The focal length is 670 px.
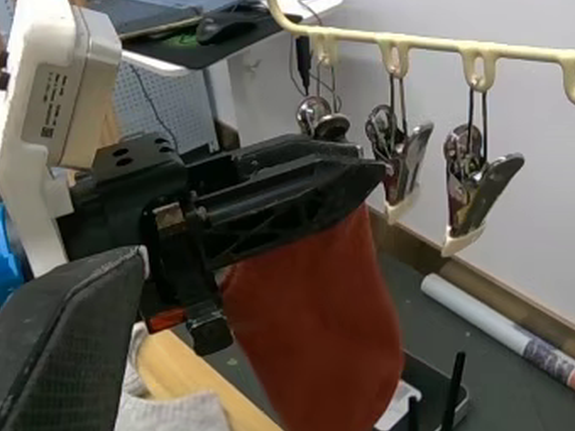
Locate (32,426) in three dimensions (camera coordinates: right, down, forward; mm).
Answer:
(-25, 21, 67)

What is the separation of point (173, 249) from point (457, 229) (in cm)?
10.0

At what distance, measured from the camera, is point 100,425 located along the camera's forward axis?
0.277ft

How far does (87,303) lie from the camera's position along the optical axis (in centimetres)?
8.2

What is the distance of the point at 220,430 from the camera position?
16.28 inches

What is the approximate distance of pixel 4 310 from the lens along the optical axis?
0.264 ft

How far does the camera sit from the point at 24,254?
20.8 centimetres

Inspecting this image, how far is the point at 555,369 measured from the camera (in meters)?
1.185

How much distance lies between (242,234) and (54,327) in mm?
137

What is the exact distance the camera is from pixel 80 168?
0.197m

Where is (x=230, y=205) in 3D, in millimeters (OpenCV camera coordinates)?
(-18, -3, 212)

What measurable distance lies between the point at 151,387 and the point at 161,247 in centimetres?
27.5

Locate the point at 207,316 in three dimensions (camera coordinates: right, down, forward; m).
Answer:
(-0.026, 0.034, 0.223)

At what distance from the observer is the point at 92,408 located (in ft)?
0.268

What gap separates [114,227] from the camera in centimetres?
20.5

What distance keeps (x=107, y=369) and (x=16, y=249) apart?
135 millimetres
